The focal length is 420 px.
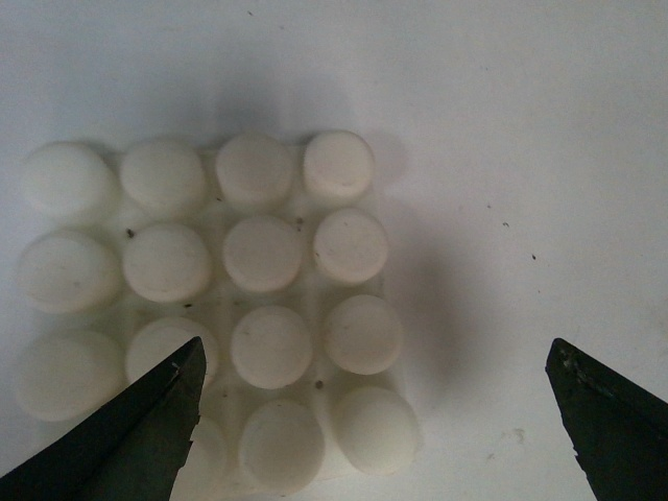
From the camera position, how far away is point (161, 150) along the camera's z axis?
0.468ft

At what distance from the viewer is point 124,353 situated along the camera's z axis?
0.135 m

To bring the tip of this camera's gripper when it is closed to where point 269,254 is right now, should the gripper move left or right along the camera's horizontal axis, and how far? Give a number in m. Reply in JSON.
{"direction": "left", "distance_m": 0.029}

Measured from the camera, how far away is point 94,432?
0.226 ft

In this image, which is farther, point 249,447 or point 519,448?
point 519,448

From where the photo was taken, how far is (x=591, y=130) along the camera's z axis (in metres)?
0.199

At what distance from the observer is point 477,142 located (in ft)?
0.624

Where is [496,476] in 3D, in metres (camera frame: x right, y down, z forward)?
(0.062, 0.085, 0.158)

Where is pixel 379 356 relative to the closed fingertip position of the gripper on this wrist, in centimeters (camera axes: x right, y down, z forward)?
(0.6, 1.0, 3.2)

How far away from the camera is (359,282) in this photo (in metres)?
0.142

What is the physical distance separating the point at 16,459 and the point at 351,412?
11.7 centimetres

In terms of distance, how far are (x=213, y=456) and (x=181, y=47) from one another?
0.170 meters

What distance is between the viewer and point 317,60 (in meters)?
0.194

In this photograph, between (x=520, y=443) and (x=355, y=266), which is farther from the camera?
(x=520, y=443)

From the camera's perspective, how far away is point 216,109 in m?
0.182

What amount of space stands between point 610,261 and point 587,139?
6.0 centimetres

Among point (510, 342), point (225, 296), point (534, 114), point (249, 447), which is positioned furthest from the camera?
point (534, 114)

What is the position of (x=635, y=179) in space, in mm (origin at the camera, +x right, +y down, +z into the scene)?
(144, -37, 197)

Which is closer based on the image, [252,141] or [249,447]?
[249,447]

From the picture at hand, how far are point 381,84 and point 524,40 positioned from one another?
3.16 inches

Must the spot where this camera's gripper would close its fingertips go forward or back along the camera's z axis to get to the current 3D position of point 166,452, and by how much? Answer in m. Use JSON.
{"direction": "back", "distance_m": 0.018}

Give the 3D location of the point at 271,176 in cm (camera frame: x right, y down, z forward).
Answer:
(-2.2, -2.8, 14.6)

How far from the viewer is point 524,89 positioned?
0.656ft

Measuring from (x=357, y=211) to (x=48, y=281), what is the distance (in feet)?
0.335

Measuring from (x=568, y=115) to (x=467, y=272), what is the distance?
0.098m

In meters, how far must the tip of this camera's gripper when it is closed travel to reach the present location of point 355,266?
0.043

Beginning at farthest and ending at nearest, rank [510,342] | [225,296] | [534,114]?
[534,114] > [510,342] > [225,296]
